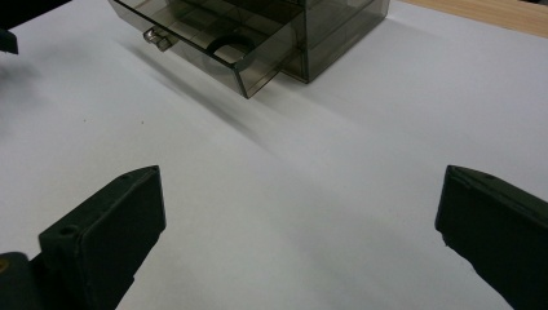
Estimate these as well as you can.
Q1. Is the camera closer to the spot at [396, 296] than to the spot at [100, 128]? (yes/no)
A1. Yes.

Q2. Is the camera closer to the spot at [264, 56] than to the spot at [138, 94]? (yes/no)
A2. Yes.

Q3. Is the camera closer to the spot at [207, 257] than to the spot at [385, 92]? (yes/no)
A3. Yes.

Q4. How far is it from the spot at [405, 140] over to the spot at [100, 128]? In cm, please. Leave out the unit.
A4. 27.1

